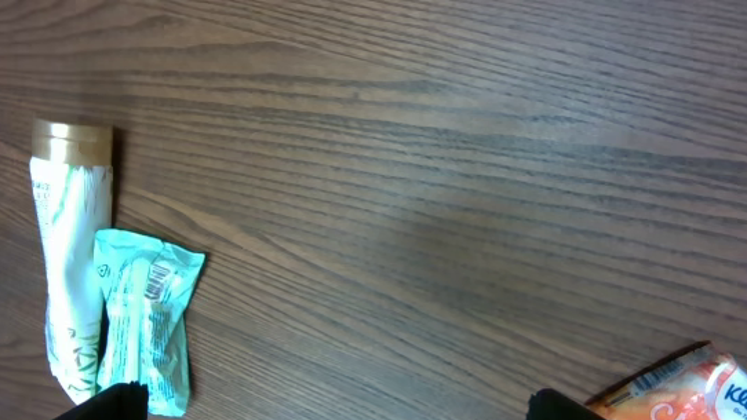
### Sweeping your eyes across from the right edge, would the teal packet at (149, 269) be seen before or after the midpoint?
after

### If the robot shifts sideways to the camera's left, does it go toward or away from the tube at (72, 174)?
toward

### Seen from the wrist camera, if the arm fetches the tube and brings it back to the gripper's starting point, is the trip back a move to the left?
no

